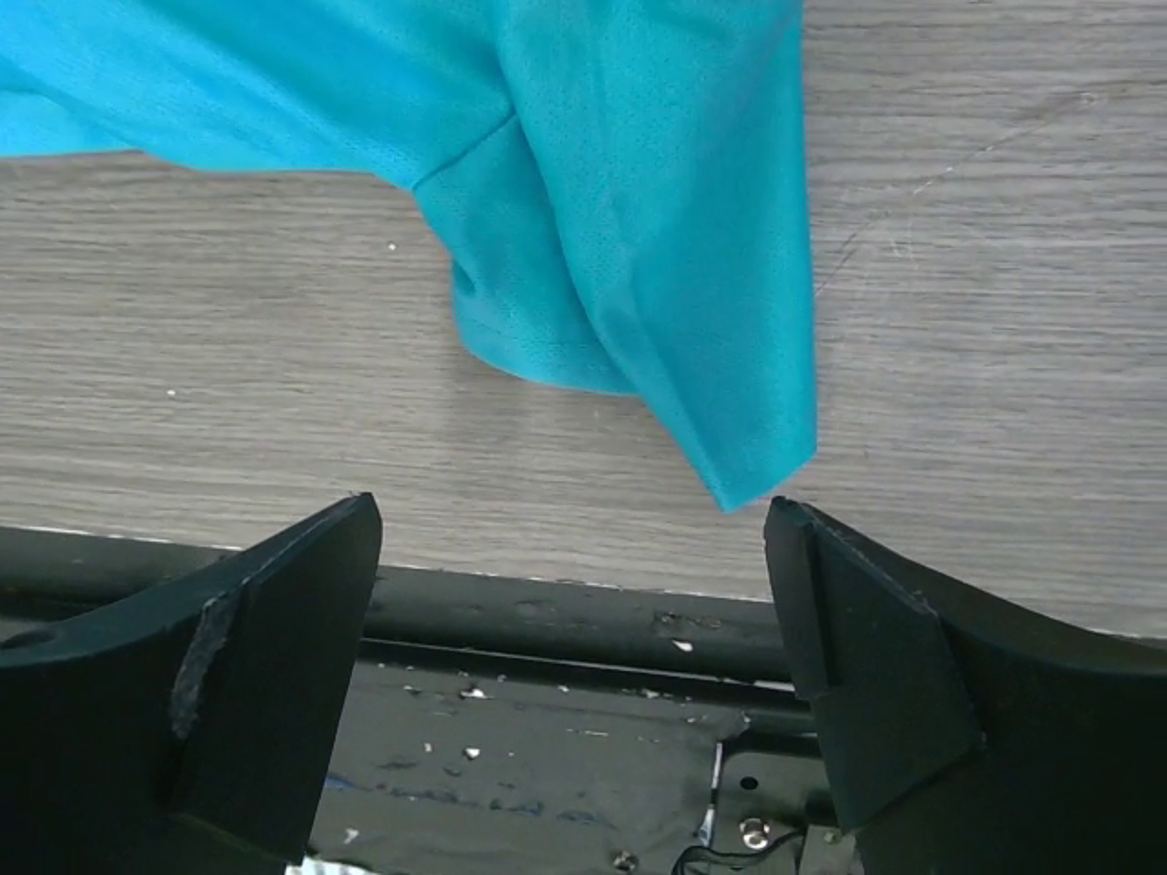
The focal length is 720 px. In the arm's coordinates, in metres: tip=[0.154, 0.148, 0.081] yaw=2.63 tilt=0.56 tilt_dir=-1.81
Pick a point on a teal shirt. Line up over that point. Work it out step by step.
Teal shirt: at (597, 154)
Where the gripper would land: (616, 422)
Offset right in the image ≈ -0.004 m
Offset up in the image ≈ 0.074 m
Image right, in the arm's axes = (cos(yaw), sin(yaw)) = (cos(2.63), sin(2.63)) = (-0.872, 0.490)
Image up, in the arm's axes = (-sin(yaw), cos(yaw)) = (-0.490, -0.872)
Move = offset right × image right + offset up × image up = -0.004 × (-0.872, 0.490) + 0.074 × (-0.490, -0.872) = (-0.033, -0.066) m
Target = tip + move = (0.154, 0.148) + (-0.033, -0.066) = (0.121, 0.082) m
Length of the move = √((-0.033)² + (-0.066)²) = 0.074 m
Lined up before the move (within 0.02 m)? 0.074 ≥ 0.02, so no
